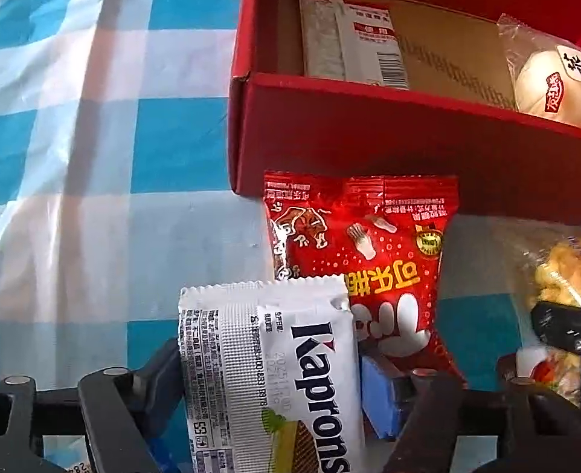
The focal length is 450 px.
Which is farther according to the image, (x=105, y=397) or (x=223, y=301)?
(x=223, y=301)

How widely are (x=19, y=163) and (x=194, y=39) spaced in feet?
0.373

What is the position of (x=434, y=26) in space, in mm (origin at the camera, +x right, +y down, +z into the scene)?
(95, -138, 264)

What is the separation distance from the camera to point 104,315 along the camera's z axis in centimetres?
15.9

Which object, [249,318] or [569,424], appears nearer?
[569,424]

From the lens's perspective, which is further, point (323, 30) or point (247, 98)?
point (323, 30)

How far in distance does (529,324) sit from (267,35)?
0.196 meters

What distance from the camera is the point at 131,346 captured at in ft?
0.512

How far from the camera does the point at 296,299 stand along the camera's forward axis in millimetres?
136

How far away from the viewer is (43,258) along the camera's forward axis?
6.41 inches

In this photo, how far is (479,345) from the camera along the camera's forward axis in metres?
0.176

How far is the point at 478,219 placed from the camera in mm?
202

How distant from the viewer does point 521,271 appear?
0.194 meters

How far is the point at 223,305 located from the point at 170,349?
0.021m

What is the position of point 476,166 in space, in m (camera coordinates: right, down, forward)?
(0.073, -0.028, 0.166)

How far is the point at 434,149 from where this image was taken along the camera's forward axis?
157 millimetres

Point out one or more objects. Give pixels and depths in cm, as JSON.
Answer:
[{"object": "red candy bag", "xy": [365, 263], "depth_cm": 15.7}, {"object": "desk", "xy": [33, 178], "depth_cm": 17.7}, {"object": "white wafer pack", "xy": [269, 378], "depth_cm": 12.9}]

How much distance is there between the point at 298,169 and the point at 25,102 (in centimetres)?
14.5
